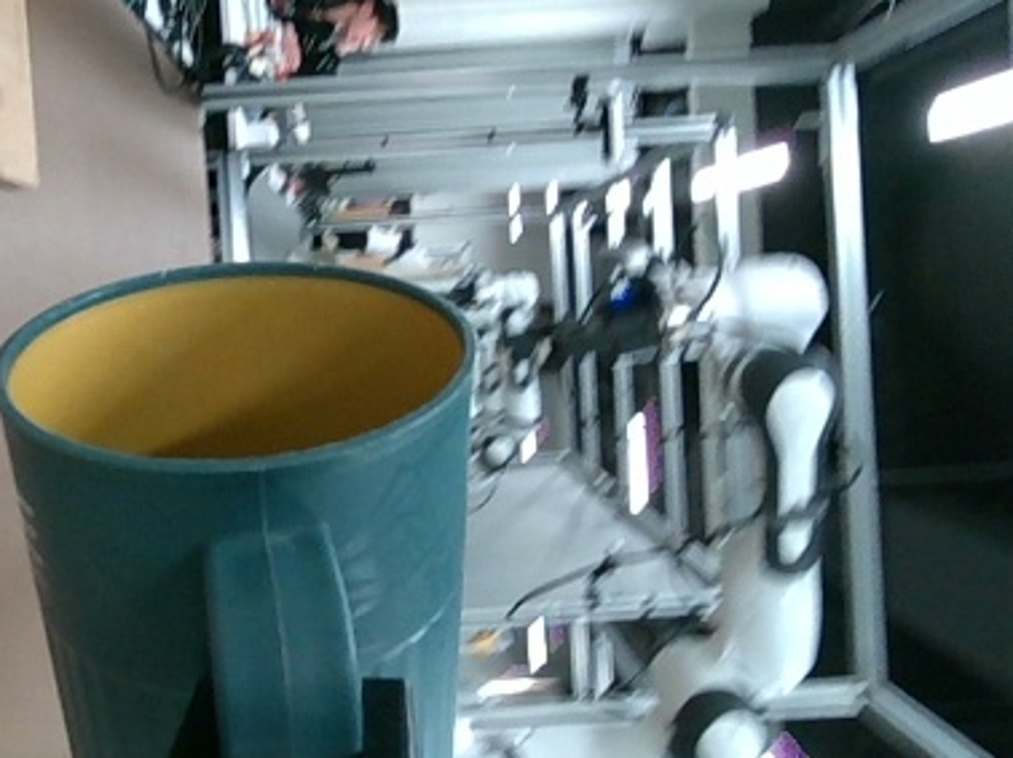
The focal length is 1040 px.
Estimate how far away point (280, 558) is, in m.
0.13
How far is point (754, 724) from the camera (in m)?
1.18
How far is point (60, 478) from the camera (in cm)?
14.4
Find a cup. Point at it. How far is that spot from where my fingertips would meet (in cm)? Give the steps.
Where the fingertips would meet: at (299, 735), depth ≈ 16.4 cm
Cup: at (282, 553), depth ≈ 13.4 cm
Ahead = object depth − fingertip depth = 13.4 − 16.4 = -3.0 cm
Right of the fingertips ≈ 0.0 cm
Down from the fingertips ≈ -3.5 cm
Total distance = √(ahead² + right² + down²) = √((-3.0)² + 0.0² + (-3.5)²) = 4.6 cm
